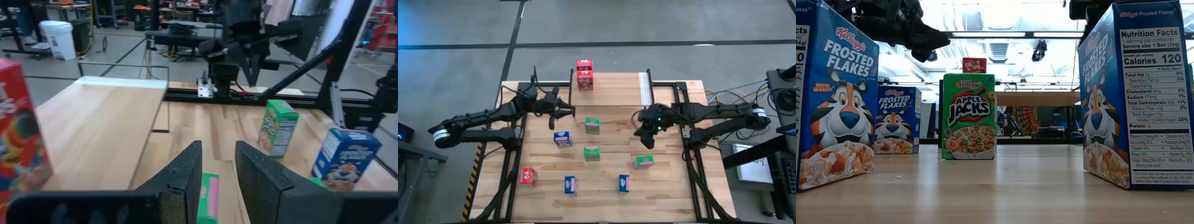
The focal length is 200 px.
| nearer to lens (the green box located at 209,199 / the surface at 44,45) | The green box located at 209,199. |
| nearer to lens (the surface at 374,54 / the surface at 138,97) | The surface at 138,97. |
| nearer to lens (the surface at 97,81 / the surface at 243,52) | The surface at 243,52. |
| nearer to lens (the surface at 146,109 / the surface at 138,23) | The surface at 146,109. |
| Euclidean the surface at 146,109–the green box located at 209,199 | 19 cm. |
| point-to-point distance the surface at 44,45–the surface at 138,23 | 276 cm. |
